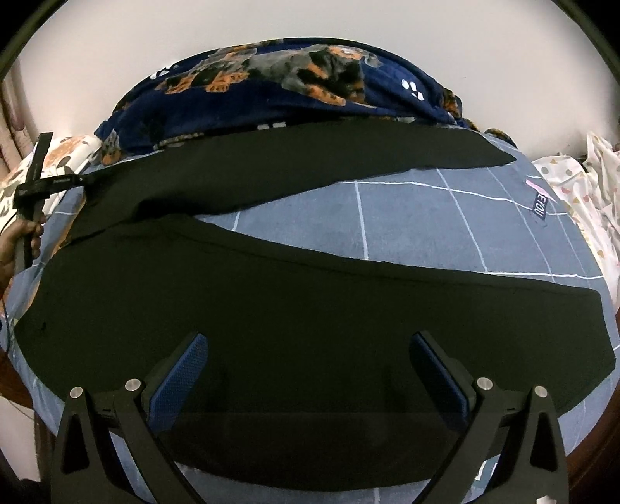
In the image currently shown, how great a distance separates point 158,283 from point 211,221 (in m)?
0.089

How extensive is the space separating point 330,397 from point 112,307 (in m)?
0.205

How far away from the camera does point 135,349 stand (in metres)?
0.147

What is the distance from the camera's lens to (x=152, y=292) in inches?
6.93

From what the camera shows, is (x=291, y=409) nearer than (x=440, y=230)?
Yes

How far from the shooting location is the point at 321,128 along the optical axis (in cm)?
34.7

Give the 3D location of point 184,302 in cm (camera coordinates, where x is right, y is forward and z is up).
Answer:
(-9.9, 17.2, -3.1)

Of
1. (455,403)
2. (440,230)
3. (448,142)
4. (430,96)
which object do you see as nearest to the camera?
(455,403)

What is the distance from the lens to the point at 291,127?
359 millimetres

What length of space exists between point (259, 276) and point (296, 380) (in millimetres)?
84

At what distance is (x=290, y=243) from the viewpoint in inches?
8.50

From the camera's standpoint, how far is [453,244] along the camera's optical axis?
20.8 centimetres

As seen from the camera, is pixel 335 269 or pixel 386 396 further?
pixel 335 269

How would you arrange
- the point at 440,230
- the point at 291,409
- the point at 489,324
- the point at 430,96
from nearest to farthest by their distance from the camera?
the point at 291,409, the point at 489,324, the point at 440,230, the point at 430,96

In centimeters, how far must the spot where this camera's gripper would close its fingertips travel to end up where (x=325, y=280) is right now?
5.7

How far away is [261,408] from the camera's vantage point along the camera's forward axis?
0.422 feet

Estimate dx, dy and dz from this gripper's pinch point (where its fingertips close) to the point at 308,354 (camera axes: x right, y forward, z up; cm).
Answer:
(-0.1, 2.0, -2.3)

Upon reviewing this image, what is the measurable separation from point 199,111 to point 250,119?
97 millimetres

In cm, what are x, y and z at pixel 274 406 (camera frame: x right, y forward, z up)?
(-2.1, 13.0, -9.0)

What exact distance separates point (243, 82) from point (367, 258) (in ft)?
1.146

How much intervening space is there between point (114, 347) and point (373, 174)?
33.4cm

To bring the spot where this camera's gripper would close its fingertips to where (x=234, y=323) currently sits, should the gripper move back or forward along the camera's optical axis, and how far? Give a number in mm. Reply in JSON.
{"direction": "forward", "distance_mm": 33}

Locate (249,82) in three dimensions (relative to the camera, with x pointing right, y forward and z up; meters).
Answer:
(-0.096, 0.302, 0.298)

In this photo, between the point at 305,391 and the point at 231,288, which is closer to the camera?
the point at 305,391

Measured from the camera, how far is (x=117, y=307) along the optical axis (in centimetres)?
16.7

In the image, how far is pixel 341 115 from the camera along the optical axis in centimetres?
35.5

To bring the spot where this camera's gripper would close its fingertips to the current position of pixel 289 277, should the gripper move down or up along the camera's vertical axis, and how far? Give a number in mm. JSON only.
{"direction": "up", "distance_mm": 26}
